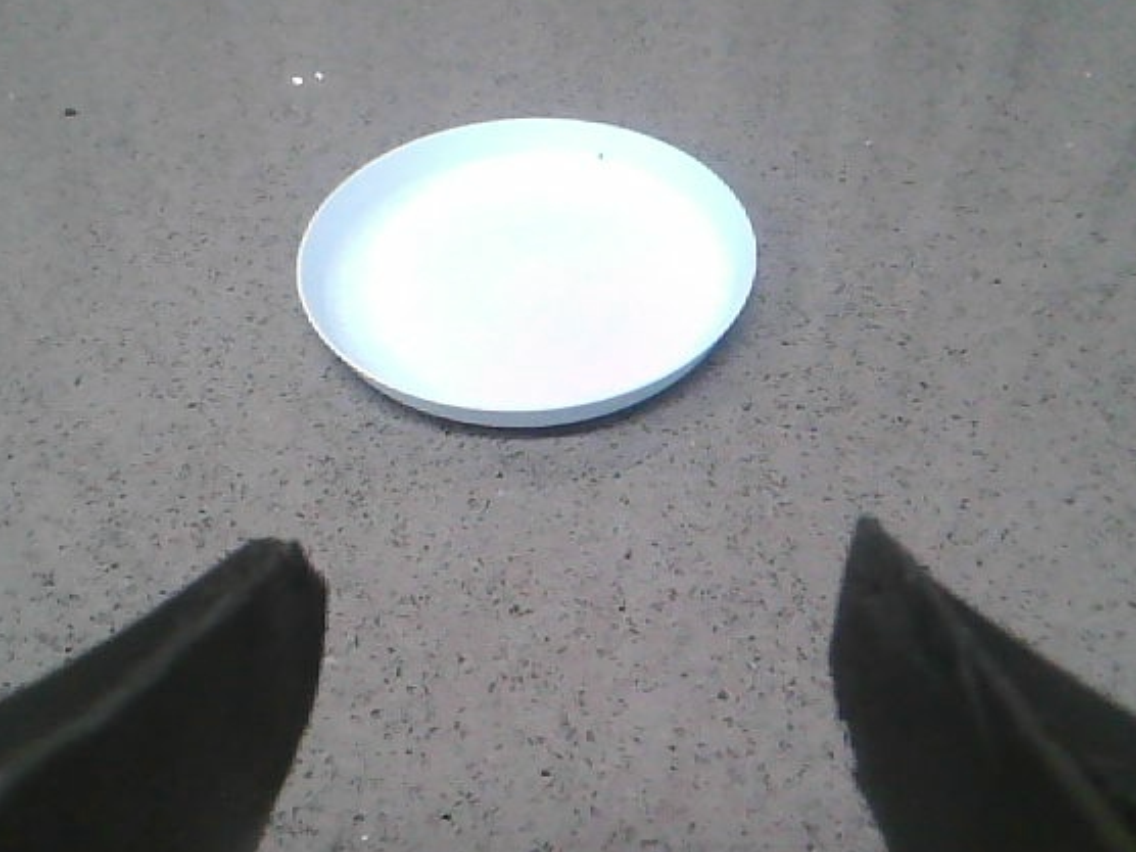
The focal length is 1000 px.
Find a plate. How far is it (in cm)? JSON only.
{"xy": [519, 272], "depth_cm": 42.4}
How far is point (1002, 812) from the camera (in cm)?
7.9
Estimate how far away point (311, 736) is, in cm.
28.6
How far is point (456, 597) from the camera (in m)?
0.32
